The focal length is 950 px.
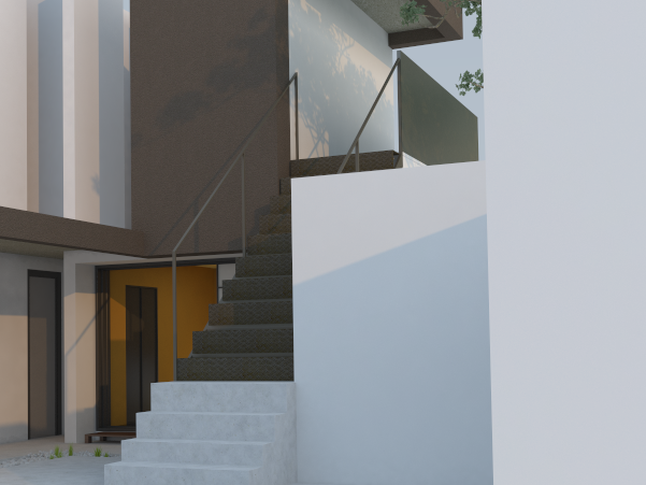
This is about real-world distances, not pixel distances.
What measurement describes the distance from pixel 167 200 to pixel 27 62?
3.71m

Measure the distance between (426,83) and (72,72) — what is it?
4062mm

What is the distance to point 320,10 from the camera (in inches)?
427

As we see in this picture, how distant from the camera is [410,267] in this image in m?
6.68

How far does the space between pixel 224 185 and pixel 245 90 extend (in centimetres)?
98

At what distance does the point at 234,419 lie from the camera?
22.0 feet

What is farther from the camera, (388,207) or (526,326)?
(388,207)

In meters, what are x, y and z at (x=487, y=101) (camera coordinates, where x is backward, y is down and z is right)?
(-2.41, -0.35, 0.41)

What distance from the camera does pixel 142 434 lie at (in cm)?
701

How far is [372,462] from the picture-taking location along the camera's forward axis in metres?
6.65

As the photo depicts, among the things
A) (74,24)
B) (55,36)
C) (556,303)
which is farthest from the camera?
(55,36)

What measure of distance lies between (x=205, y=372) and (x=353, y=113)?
506 cm

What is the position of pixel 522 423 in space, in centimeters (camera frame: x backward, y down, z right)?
(-230, 44, 49)

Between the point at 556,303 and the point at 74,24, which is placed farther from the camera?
the point at 74,24

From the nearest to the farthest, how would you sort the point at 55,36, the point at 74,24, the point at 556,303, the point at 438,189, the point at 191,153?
the point at 556,303, the point at 438,189, the point at 191,153, the point at 74,24, the point at 55,36

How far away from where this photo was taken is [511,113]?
2388mm

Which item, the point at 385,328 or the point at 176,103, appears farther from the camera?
the point at 176,103

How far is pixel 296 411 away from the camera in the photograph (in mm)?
6918

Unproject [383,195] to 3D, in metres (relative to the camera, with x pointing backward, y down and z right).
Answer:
(-6.81, -0.33, 0.43)

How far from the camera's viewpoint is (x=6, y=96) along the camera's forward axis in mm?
11203

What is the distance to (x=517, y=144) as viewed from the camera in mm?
2373

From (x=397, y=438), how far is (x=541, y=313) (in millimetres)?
4455

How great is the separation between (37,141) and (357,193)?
6690 mm
